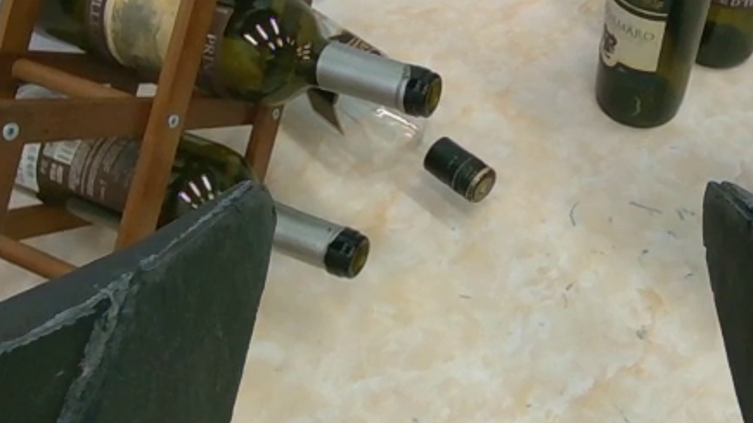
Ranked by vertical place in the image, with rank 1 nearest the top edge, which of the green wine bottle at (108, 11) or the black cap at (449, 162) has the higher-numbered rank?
The black cap.
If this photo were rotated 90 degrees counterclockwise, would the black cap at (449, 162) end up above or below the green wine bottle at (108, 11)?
Above.
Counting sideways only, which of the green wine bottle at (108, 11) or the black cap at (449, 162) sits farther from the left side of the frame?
The black cap.
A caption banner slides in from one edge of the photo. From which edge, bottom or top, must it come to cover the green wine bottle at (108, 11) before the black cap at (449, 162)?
Top.
